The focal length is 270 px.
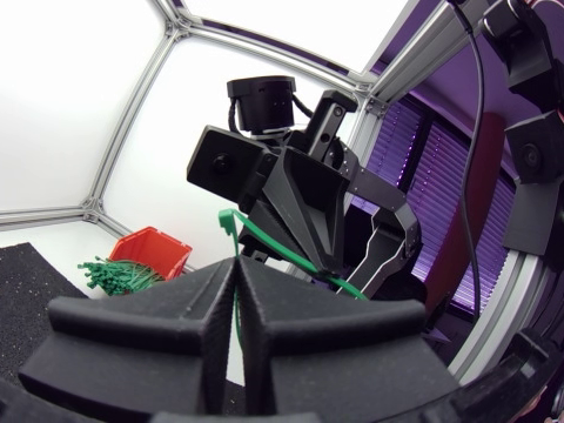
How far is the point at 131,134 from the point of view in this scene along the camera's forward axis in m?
0.774

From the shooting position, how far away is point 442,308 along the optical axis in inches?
61.48

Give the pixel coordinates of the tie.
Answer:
(279, 248)

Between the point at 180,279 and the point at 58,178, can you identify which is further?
the point at 58,178

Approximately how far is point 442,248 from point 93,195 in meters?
2.566

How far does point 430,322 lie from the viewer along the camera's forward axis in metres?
1.550

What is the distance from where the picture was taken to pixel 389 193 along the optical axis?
37.2cm

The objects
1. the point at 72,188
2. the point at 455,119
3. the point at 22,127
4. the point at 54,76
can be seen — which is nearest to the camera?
the point at 22,127

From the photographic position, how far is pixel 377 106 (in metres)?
0.741

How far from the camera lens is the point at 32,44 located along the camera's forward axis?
281 millimetres

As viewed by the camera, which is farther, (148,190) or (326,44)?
(148,190)

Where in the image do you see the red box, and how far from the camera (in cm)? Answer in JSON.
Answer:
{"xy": [154, 248], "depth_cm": 68.5}

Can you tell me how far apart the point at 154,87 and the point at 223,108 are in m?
0.269

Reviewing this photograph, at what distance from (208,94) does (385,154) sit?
220.5 cm

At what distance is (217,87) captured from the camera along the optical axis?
774mm

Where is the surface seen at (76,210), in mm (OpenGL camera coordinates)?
(-653, -10, -674)

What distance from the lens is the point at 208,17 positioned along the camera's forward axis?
2.168 ft

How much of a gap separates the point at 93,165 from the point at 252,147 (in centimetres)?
81.0

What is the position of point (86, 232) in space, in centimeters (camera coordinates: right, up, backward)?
(-60.1, -7.7, -66.6)
